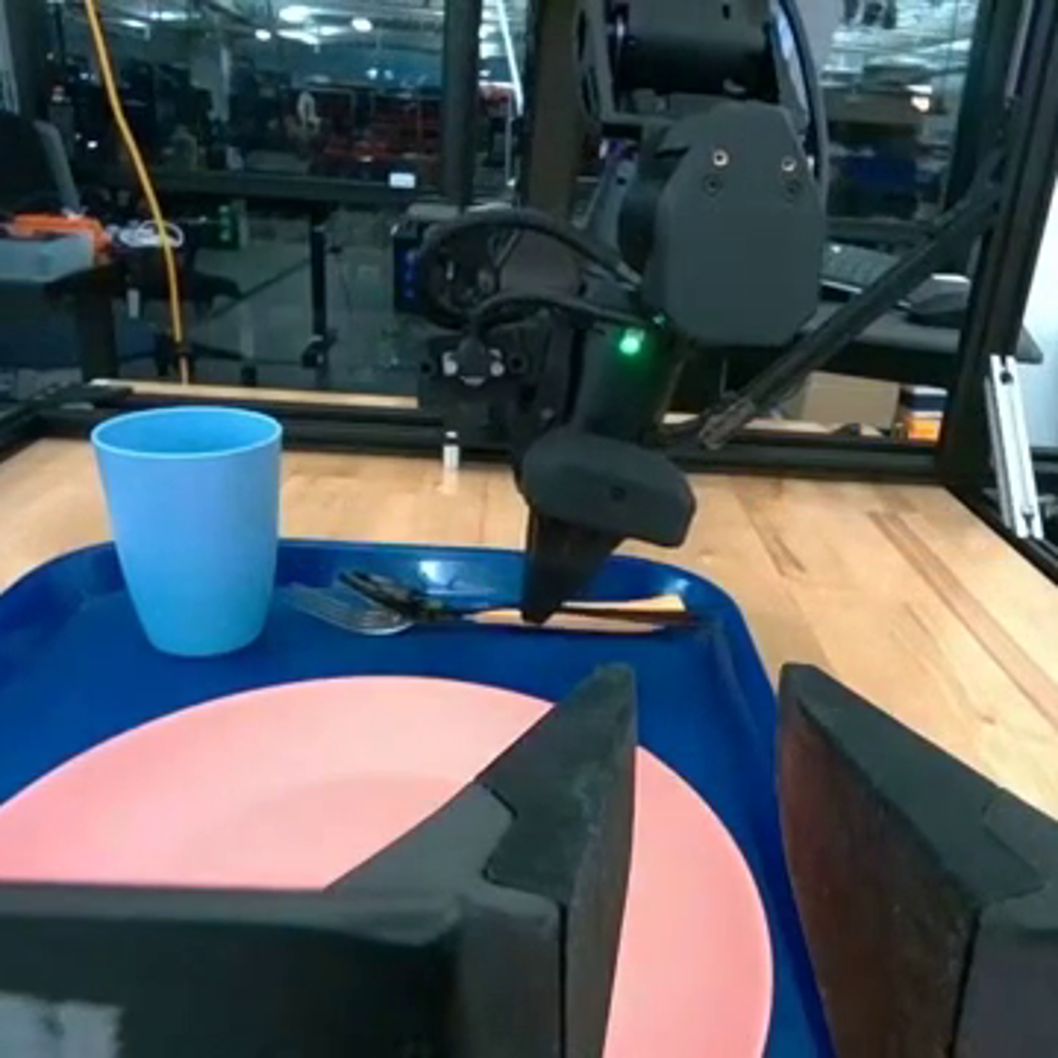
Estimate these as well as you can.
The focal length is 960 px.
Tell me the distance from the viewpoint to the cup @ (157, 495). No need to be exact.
~0.41 m.
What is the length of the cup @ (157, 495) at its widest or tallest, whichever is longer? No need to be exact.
~0.12 m.
